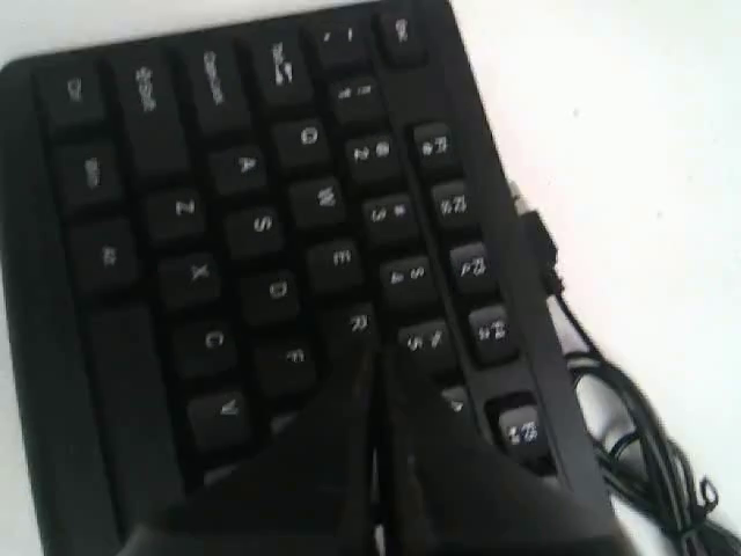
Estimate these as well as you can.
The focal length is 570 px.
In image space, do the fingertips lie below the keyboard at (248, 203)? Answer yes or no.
Yes
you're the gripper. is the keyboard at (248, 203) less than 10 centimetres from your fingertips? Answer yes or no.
Yes
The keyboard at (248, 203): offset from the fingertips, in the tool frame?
3.4 centimetres left, 3.2 centimetres up, 5.3 centimetres forward
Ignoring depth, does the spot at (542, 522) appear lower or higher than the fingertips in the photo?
Lower
